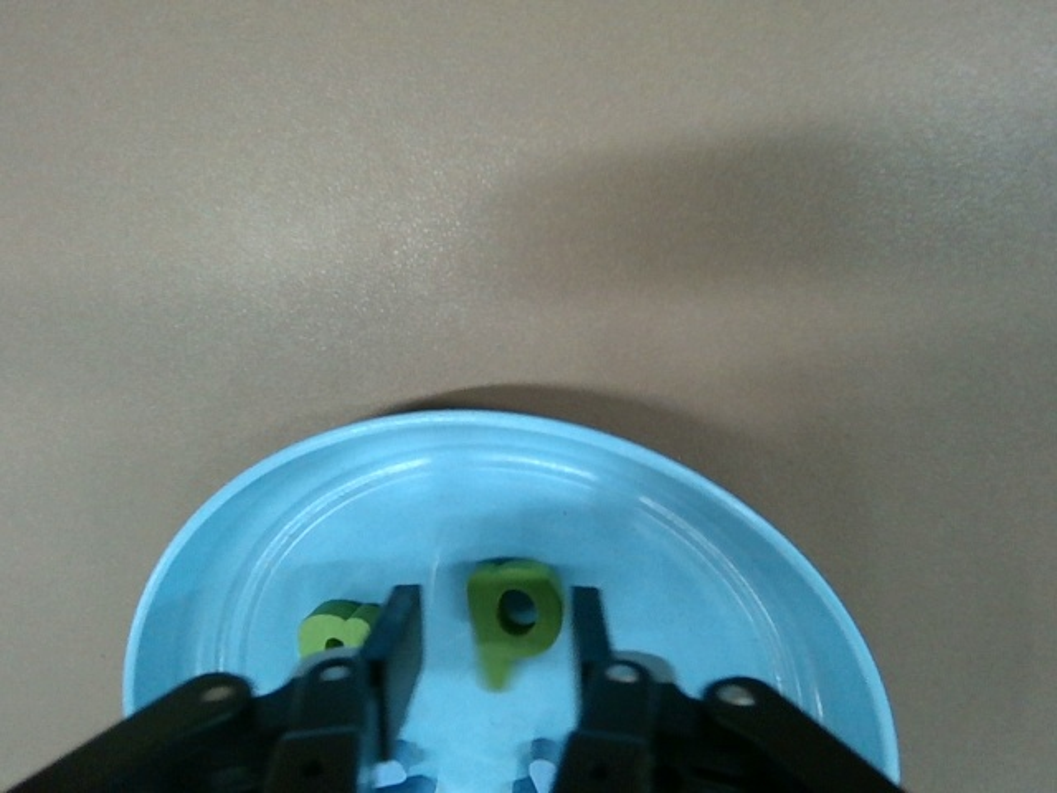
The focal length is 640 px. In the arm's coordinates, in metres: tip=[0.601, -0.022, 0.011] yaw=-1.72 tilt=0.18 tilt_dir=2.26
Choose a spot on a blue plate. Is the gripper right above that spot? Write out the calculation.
Blue plate: pixel (375, 504)
Spot straight below the gripper: (493, 645)
Offset right in the picture ≈ -0.032 m
Offset up in the picture ≈ 0.034 m
Picture right, in the arm's axes = (cos(yaw), sin(yaw)) = (cos(-1.72), sin(-1.72)) = (-0.149, -0.989)
Picture up, in the arm's axes = (-sin(yaw), cos(yaw)) = (0.989, -0.149)
Move = offset right × picture right + offset up × picture up = -0.032 × (-0.149, -0.989) + 0.034 × (0.989, -0.149) = (0.038, 0.027) m
Target = tip + move = (0.601, -0.022) + (0.038, 0.027) = (0.639, 0.005) m
Length of the move = √(0.038² + 0.027²) = 0.047 m
Lined up (within 0.02 m)? 0.047 ≥ 0.02, so no
